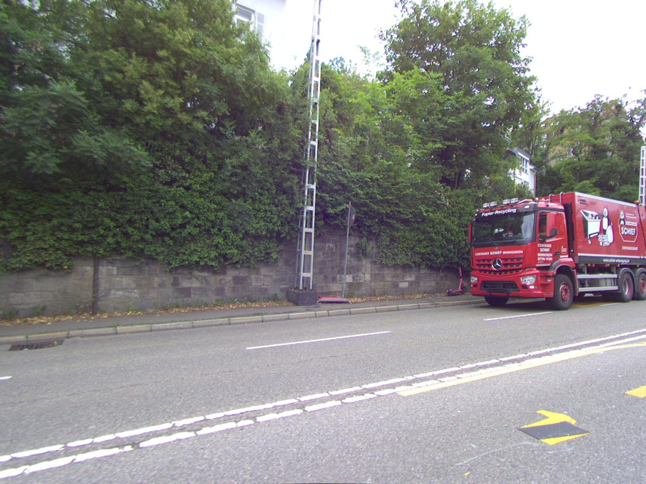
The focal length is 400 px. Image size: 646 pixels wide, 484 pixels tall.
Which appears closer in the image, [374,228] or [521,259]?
[521,259]

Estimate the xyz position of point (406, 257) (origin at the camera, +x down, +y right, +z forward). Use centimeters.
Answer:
(56, 307, 1455)

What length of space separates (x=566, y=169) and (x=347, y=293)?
156 feet

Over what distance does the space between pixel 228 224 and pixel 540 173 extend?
186 ft

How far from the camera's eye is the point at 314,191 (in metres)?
12.4

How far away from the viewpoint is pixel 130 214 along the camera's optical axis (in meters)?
9.63

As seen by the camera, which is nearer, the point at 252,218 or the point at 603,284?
the point at 252,218

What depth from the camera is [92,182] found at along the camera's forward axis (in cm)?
923

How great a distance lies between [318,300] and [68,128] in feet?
24.8

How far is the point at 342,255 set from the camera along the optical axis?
510 inches

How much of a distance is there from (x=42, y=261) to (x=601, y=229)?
16.4 m

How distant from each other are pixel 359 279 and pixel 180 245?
5.89 m

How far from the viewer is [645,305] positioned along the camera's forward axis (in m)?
11.9

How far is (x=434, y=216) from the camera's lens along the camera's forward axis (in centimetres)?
1477

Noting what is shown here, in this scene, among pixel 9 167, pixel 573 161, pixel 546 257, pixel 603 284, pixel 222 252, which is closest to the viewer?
pixel 9 167

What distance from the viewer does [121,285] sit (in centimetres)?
978

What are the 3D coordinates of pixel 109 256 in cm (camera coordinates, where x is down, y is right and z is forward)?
(33, -518, 971)

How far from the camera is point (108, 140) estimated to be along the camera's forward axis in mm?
8645

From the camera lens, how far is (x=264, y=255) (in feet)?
38.3

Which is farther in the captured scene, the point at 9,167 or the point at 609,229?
the point at 609,229

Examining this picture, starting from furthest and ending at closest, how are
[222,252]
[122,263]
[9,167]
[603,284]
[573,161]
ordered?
[573,161] > [603,284] > [222,252] > [122,263] > [9,167]

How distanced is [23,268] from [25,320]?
1124 mm

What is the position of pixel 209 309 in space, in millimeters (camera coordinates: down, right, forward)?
(1678, -2964, 10374)
